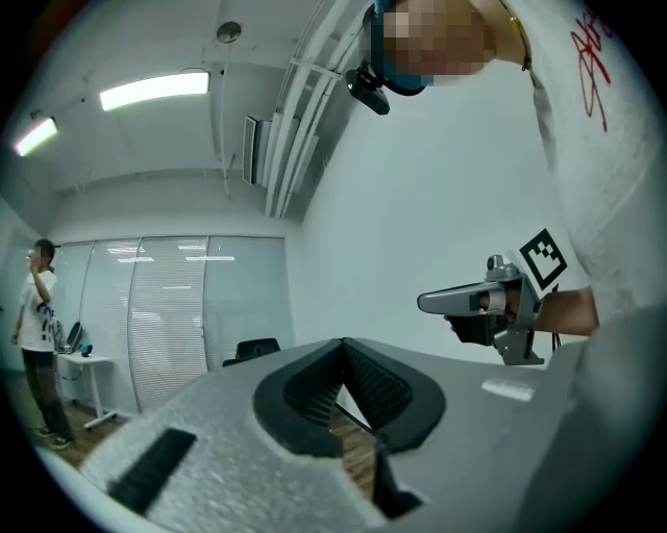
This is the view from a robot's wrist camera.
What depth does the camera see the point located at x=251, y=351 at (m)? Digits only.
0.87
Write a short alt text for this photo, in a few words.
Fisheye view of people in a white room
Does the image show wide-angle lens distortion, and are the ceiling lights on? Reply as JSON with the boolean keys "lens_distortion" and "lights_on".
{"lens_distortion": true, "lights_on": true}
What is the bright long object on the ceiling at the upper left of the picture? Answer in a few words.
A ceiling light
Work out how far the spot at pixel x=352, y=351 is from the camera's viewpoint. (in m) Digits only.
0.09
